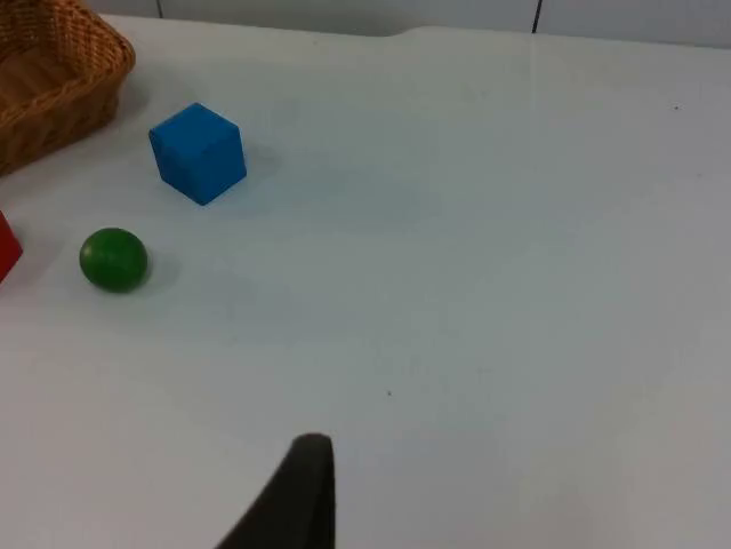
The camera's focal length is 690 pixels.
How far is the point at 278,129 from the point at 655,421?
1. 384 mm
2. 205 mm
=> 1. 384 mm
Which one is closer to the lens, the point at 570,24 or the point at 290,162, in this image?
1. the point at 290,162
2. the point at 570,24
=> 1. the point at 290,162
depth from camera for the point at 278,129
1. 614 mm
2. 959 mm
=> 1. 614 mm
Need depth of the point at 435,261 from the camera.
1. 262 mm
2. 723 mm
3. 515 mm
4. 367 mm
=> 3. 515 mm
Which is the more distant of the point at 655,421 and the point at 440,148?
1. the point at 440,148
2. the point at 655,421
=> 1. the point at 440,148
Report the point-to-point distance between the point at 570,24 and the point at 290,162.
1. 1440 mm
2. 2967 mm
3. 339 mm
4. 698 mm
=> 3. 339 mm
